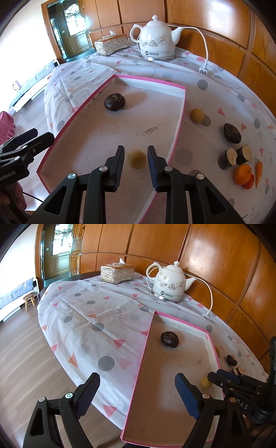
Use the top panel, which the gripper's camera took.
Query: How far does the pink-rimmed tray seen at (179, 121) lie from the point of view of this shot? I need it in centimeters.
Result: 16.1 cm
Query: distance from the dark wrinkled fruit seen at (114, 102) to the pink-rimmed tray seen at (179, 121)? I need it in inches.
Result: 4.9 in
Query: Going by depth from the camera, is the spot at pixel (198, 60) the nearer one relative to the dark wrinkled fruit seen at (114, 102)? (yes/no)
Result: No
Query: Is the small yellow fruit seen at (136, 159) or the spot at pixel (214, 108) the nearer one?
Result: The small yellow fruit seen at (136, 159)
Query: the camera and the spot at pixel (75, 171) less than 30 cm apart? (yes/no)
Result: Yes
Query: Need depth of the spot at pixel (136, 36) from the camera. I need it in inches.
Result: 20.9 in
